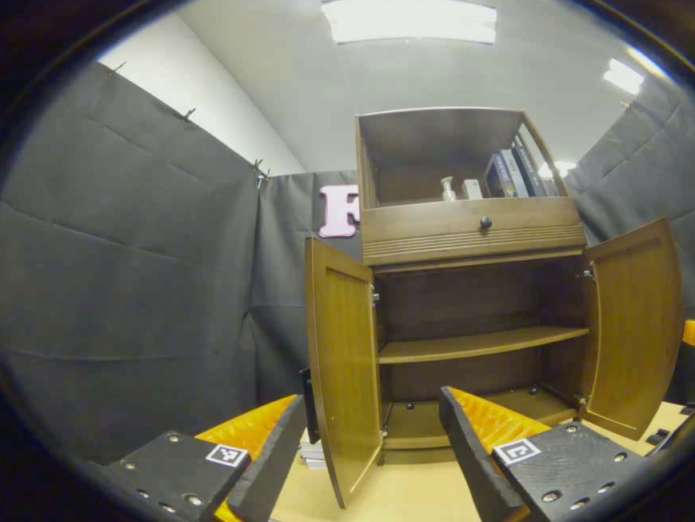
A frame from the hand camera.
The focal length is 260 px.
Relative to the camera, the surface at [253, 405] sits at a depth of 95.5 cm.
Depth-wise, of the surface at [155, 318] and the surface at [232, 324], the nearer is the surface at [155, 318].
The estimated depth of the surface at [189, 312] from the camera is 83.4 cm.
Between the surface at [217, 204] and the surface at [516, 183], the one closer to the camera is the surface at [516, 183].
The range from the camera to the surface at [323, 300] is 35.7 cm.
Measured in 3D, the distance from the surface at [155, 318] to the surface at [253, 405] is 64.0 cm.
